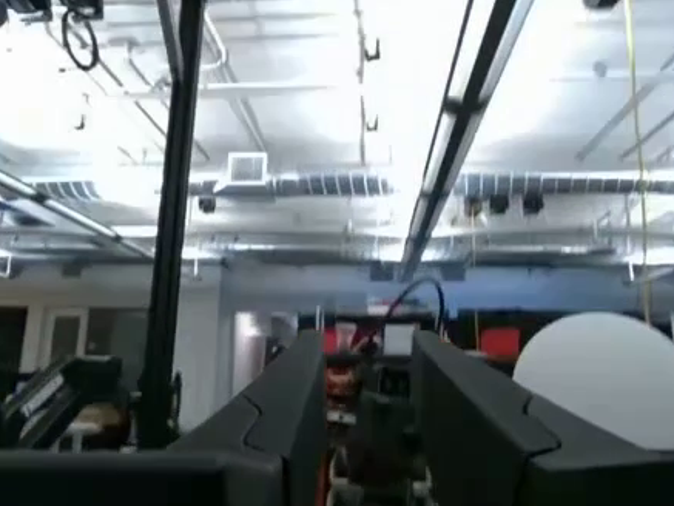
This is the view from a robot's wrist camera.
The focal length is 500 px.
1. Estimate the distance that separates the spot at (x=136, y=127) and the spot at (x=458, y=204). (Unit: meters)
2.722 meters
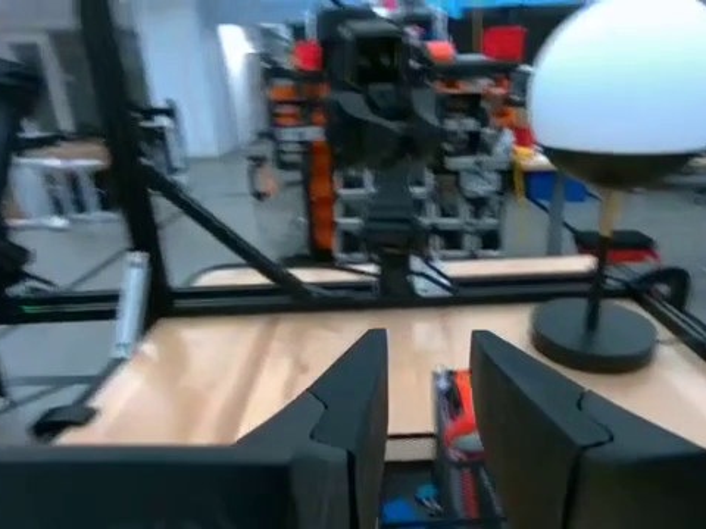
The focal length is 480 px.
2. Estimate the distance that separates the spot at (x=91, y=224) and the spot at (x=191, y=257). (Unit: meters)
1.771 meters
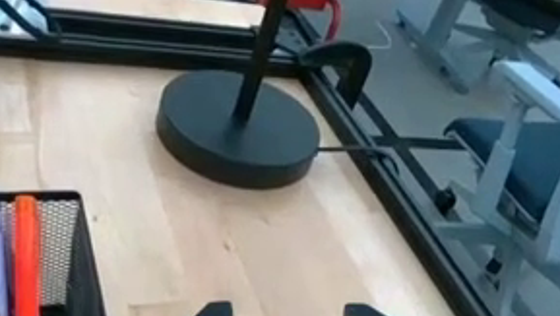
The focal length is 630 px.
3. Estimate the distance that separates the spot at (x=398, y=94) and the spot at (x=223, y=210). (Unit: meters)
2.284 meters
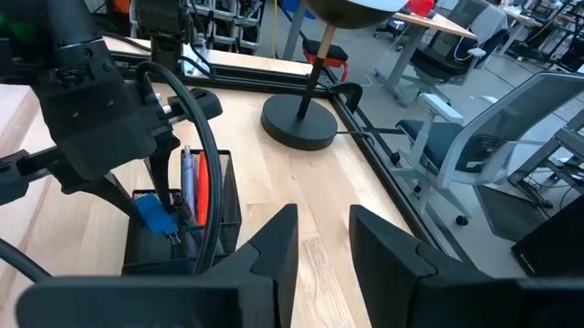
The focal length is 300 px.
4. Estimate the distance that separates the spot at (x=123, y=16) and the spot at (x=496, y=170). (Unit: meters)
2.610 meters
